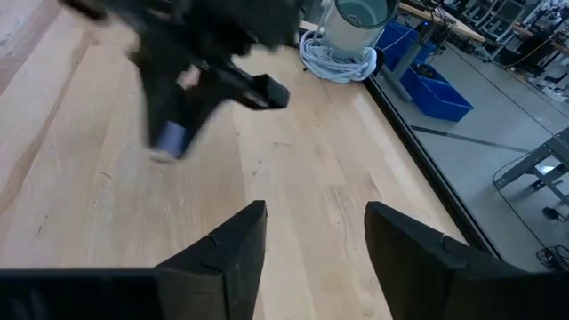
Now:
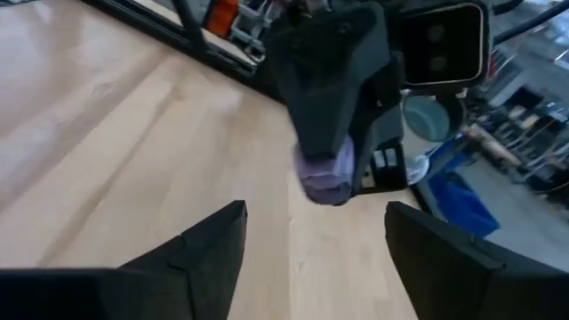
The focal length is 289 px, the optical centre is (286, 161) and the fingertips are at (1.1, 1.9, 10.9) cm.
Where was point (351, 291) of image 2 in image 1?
[307, 185]
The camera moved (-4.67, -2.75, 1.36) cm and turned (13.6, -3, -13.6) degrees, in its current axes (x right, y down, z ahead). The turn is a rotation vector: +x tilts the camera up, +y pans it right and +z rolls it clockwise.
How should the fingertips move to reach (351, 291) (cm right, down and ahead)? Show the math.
In image 1: (307, 185)
Lens distortion: small
With the camera's turn undone = (307, 185) rotated by (-13.6, 3, 13.6) degrees = (309, 263)
Disparity in x = 309 − 351 = -42 px
Pixels from centre = 309 − 286 = 23 px
Depth = (focal length × move right − pixels from centre × move ahead) ÷ disparity = (289 × (-4.67) − 23 × 1.36) ÷ (-42) = (-1349.63 − 31.28) ÷ (-42) = -1380.91 ÷ (-42) = 32.9 cm
Right of the camera = (x − centre x) × depth ÷ focal length = (351 − 286) × 32.9 ÷ 289 = 7.4 cm
Down from the camera = (y − centre y) × depth ÷ focal length = (291 − 161) × 32.9 ÷ 289 = 14.8 cm
From the fingertips = (right, down, depth) − fingertips = (7.4, 14.8, 32.9) − (1.1, 1.9, 10.9) = (6.3, 12.9, 22.0) cm
Would the fingertips close on that exact spot? no
